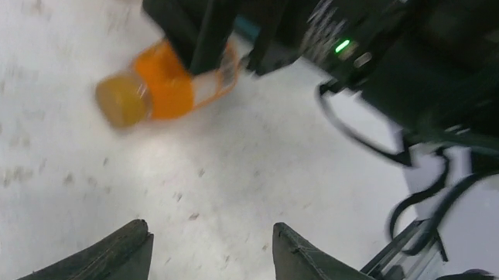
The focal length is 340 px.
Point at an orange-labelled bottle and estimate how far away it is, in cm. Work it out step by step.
Position in the image: (153, 92)
Endpoints: (152, 47), (184, 113)
Apparent size = √((184 − 152)² + (113 − 47)²) = 73 px
Physical size ≈ 5.7 cm
Depth = focal length × physical size / apparent size = 340 × 5.7 / 73 = 26.5 cm
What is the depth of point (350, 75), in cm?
18.6
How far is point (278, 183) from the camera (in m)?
0.398
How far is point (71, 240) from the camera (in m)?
0.238
